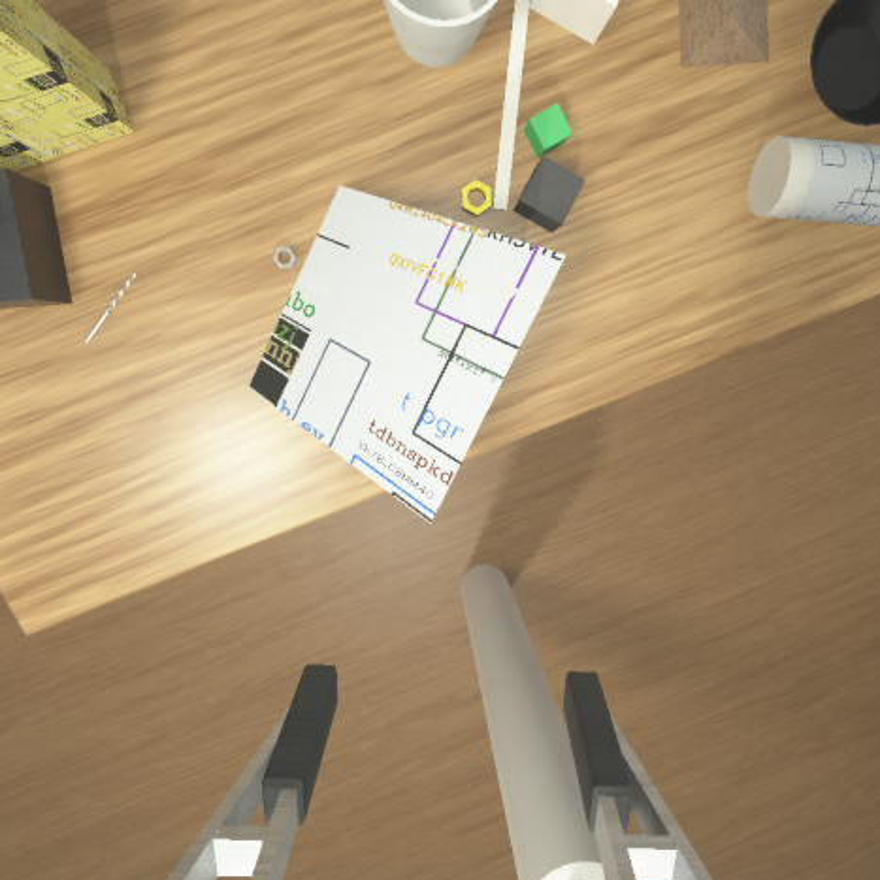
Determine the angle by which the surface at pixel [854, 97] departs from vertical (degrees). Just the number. 89
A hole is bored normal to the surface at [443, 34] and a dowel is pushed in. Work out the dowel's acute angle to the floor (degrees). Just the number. 8
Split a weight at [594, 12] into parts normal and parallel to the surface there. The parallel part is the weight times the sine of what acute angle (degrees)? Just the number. 90
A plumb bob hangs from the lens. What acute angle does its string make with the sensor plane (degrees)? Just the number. 81
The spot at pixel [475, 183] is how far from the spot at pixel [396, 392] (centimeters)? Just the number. 16.5
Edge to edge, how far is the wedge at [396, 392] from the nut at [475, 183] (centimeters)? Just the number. 2.4
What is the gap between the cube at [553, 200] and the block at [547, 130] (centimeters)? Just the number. 0.7
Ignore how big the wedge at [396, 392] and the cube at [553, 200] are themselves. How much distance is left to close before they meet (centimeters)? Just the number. 4.0
